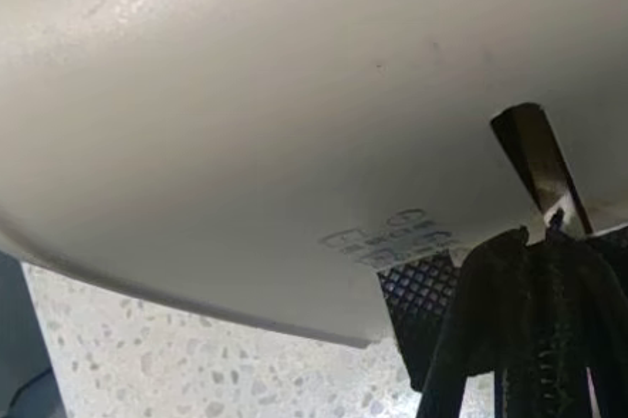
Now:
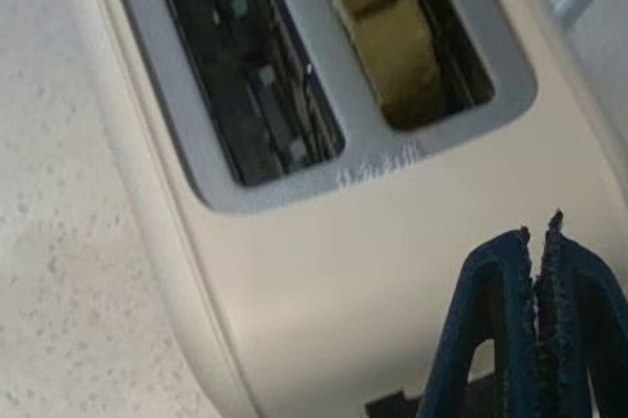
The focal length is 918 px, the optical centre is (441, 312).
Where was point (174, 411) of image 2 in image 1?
hidden
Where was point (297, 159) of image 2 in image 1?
out of view
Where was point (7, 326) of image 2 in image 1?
out of view
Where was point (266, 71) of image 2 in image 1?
out of view
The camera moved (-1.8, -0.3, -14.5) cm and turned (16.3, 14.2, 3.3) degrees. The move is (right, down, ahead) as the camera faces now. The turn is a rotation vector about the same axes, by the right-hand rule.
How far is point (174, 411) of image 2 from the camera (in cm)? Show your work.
Same point in image 1: hidden, so can't triangulate
Depth ≈ 37.6 cm
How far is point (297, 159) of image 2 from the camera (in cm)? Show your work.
Same point in image 1: out of view, so can't triangulate
Depth ≈ 23.8 cm
